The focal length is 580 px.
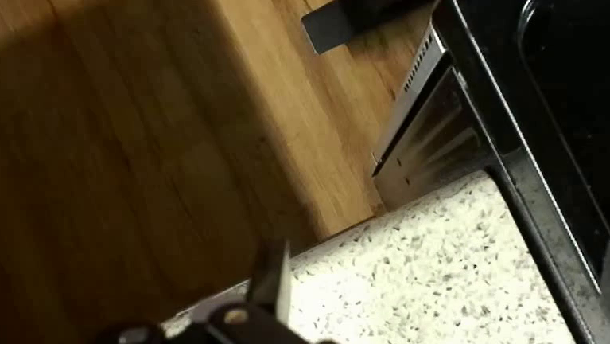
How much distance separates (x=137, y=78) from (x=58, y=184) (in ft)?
0.877

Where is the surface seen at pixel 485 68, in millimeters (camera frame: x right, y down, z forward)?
(85, -48, 271)

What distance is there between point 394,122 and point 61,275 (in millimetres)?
876

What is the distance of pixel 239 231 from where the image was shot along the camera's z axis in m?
1.175

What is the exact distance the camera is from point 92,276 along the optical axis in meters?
1.189

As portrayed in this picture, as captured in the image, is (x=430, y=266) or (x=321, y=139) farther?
(x=321, y=139)

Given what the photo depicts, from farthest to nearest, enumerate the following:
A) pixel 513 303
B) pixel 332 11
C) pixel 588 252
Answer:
pixel 332 11, pixel 513 303, pixel 588 252

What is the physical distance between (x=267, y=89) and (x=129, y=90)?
28.1 cm

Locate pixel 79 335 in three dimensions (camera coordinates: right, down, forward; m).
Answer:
(-0.447, 0.327, 1.177)

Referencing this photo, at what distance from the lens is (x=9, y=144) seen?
4.026 feet

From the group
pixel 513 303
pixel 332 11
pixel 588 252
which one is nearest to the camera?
pixel 588 252

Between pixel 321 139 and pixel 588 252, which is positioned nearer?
pixel 588 252

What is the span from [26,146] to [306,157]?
0.567m

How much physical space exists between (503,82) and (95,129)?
108.2cm

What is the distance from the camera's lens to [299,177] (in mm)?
1177

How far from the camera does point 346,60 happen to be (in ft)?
3.936

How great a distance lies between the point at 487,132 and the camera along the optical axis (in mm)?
292

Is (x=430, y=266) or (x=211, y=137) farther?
(x=211, y=137)

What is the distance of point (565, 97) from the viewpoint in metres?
0.272

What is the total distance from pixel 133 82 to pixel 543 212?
1.073 meters

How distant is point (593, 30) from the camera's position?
27.5 cm

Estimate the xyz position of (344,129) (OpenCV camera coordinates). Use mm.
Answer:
(81, -85, 1182)

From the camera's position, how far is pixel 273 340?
0.106 meters
